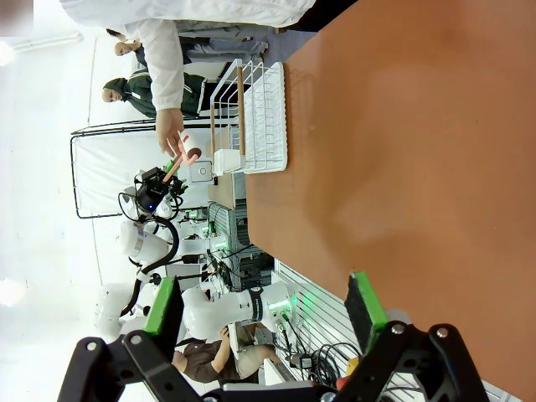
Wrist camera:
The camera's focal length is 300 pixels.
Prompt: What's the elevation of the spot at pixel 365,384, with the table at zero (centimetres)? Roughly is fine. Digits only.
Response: 30

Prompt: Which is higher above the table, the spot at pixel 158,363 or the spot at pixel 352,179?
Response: spot at pixel 158,363

